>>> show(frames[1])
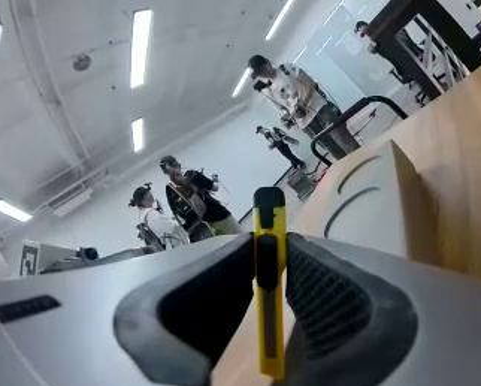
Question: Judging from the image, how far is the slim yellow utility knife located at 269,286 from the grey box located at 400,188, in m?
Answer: 0.17

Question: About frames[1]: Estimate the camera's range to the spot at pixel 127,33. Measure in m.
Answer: 2.51

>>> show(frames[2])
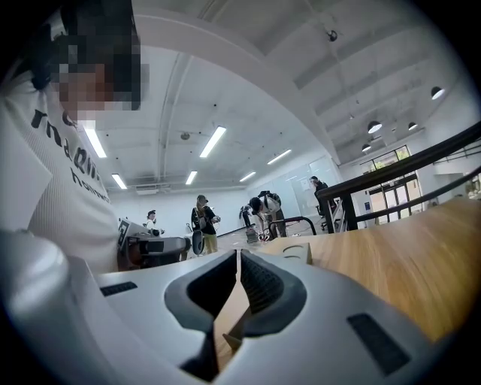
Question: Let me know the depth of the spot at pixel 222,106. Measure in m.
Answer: 2.37

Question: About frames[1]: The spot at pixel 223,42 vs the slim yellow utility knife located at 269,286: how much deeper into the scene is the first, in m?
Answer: 4.02

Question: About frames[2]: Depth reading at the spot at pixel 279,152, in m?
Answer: 4.91

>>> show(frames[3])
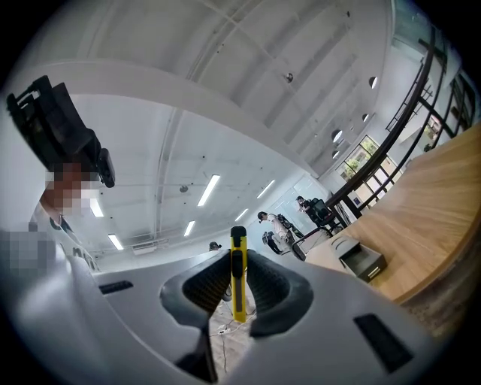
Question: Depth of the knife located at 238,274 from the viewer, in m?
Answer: 0.10

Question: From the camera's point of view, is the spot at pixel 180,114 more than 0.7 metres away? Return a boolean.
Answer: True

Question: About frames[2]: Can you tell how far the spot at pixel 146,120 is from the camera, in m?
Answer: 1.79

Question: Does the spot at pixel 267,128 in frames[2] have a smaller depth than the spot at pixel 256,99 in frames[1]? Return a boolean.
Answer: True

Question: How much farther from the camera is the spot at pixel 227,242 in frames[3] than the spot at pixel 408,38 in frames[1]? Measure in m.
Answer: 3.64

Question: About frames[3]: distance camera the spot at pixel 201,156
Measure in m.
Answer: 2.85

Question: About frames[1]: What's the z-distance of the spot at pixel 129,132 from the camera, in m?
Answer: 4.68

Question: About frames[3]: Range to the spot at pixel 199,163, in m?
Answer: 2.97

